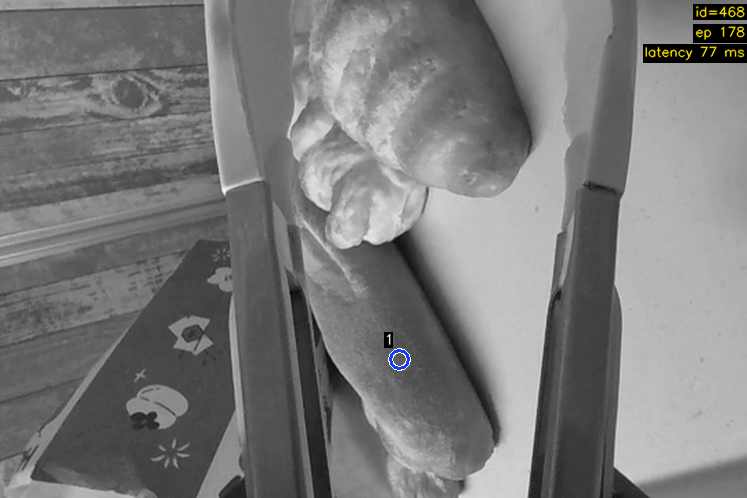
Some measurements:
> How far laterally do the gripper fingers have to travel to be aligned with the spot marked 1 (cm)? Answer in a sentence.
Relative to the jaws, the side-to-side position of the spot marked 1 is 1.5 centimeters to the left.
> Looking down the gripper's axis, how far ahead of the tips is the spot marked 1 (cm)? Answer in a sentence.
The approach depth from the fingertips to the spot marked 1 is about 13.8 centimeters.
